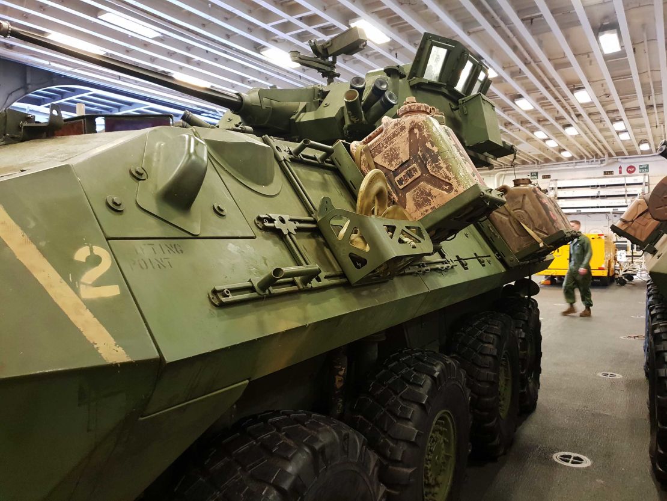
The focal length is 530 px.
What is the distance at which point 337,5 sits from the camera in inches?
264

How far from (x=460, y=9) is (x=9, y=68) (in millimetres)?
6217

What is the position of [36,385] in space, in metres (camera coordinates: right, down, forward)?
(-0.63, 0.29, 1.13)

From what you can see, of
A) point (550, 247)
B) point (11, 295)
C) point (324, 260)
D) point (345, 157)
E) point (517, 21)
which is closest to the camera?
point (11, 295)

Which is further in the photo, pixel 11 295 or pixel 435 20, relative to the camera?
pixel 435 20

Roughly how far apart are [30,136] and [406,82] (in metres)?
3.12

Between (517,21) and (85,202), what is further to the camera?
(517,21)

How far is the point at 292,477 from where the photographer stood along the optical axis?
1.59 metres

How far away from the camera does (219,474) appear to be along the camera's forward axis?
1.62 meters

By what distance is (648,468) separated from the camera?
3824 millimetres

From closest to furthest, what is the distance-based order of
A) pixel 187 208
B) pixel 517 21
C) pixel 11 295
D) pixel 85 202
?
1. pixel 11 295
2. pixel 85 202
3. pixel 187 208
4. pixel 517 21

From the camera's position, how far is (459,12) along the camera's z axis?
7.13 m

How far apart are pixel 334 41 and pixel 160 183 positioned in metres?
3.56

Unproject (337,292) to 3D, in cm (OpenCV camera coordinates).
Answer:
(2, 17, 212)

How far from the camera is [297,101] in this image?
4469 mm

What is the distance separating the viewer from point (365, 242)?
2195mm

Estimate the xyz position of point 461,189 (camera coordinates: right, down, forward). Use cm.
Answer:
(59, -28, 243)

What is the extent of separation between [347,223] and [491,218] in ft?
10.1

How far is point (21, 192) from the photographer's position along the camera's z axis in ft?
4.48

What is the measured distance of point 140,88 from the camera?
28.2ft

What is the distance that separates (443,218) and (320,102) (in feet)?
7.42

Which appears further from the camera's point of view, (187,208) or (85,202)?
(187,208)

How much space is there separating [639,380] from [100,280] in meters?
6.39
